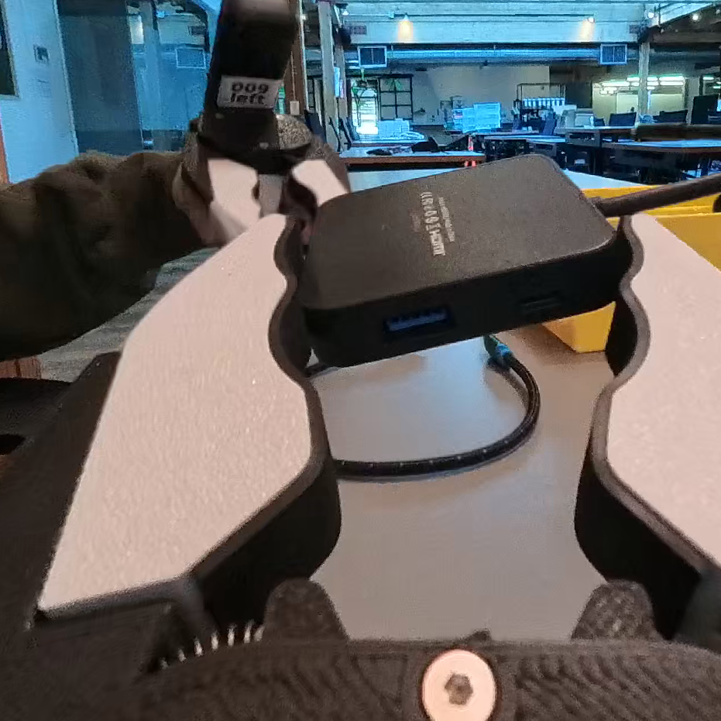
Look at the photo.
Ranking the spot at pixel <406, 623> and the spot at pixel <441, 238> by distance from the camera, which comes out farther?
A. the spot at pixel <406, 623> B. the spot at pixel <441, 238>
A
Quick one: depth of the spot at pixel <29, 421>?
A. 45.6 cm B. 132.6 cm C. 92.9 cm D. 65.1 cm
A
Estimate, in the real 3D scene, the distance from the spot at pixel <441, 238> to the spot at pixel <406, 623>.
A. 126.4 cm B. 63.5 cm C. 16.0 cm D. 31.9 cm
C
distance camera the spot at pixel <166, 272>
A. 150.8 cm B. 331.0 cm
B
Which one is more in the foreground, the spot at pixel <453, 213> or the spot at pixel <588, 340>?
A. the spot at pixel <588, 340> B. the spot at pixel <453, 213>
B
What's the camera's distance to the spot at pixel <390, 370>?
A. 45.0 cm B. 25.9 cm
A
